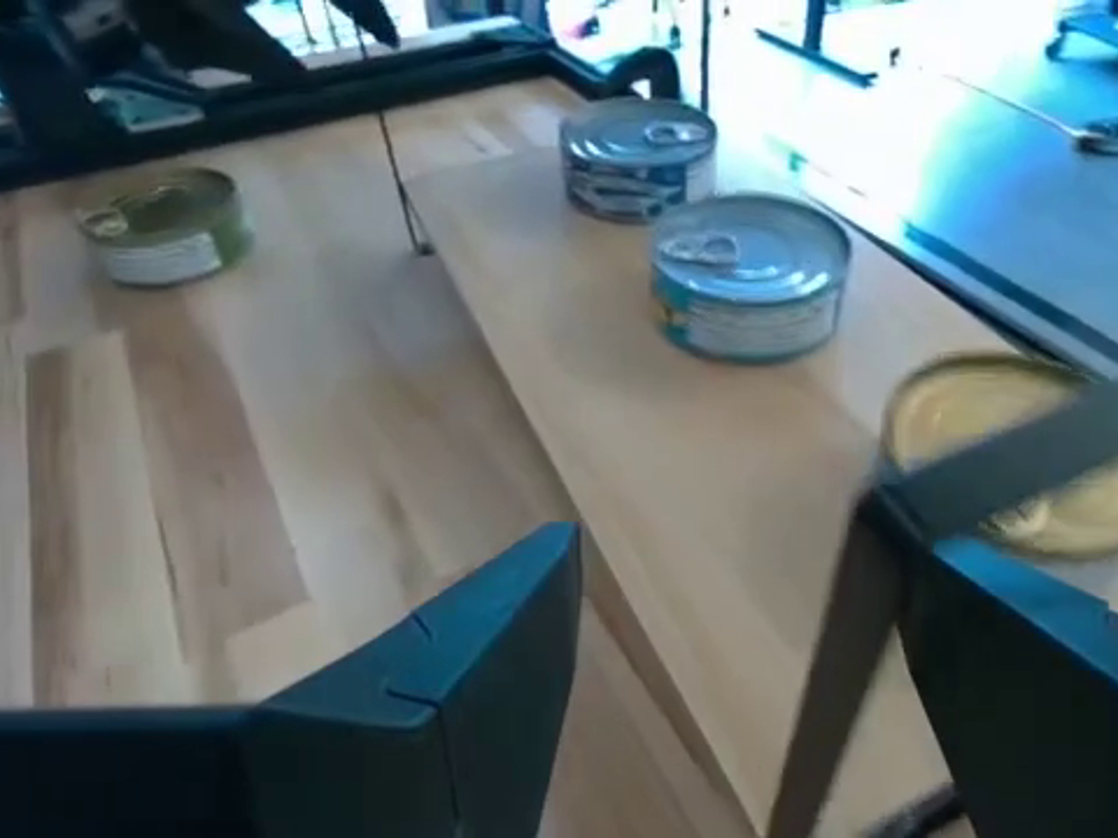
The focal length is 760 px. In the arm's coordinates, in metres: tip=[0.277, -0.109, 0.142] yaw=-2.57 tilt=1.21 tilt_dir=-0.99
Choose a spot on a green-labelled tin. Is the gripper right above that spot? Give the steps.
Green-labelled tin: at (166, 231)
Going straight down, the gripper lands: below the picture
Gap right in the picture ≈ -0.299 m
Gap up in the picture ≈ 0.314 m
Picture right, in the arm's axes = (cos(yaw), sin(yaw)) = (cos(-2.57), sin(-2.57)) = (-0.841, -0.541)
Picture up, in the arm's axes = (-sin(yaw), cos(yaw)) = (0.541, -0.841)
Move = gap right × picture right + gap up × picture up = -0.299 × (-0.841, -0.541) + 0.314 × (0.541, -0.841) = (0.421, -0.102) m
Goal = tip + move = (0.277, -0.109) + (0.421, -0.102) = (0.698, -0.211) m
Distance to move = √(0.421² + (-0.102)²) = 0.433 m
Lined up (within 0.02 m)? 0.433 ≥ 0.02, so no
